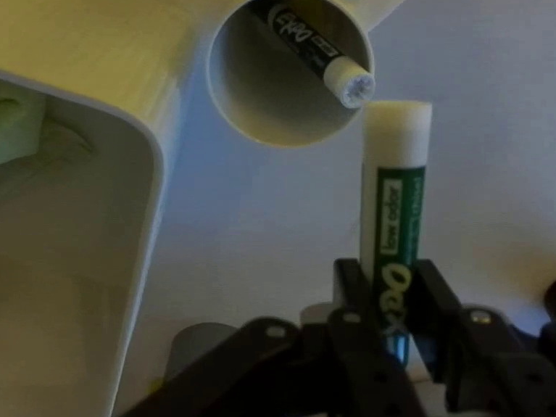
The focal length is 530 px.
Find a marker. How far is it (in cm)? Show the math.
Pixel: (398, 120)
Endpoints: (361, 229), (419, 233)
Size in the image = √((419 - 361)² + (233 - 229)²) = 58 px
Actual size ≈ 1.7 cm
Depth = focal length · actual size / size in the image = 530 · 1.7 / 58 = 15.5 cm
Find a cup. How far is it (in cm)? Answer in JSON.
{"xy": [275, 102], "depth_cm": 30.5}
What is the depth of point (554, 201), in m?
0.426
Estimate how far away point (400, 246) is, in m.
0.154
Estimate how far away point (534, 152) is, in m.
0.399
